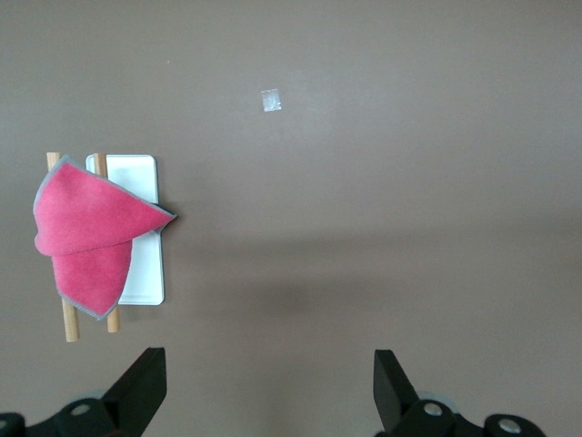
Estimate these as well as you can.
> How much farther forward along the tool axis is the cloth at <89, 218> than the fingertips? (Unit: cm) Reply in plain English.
Along the tool axis, the cloth at <89, 218> sits beyond the tool tip by 27.0 cm.
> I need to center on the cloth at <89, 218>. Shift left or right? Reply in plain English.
From the hand's current position, the cloth at <89, 218> is to the left.
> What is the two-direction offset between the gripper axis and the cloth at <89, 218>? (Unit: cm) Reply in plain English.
The alignment correction needed for the cloth at <89, 218> in the gripper's own frame is 24.1 cm to the left and 4.3 cm up.
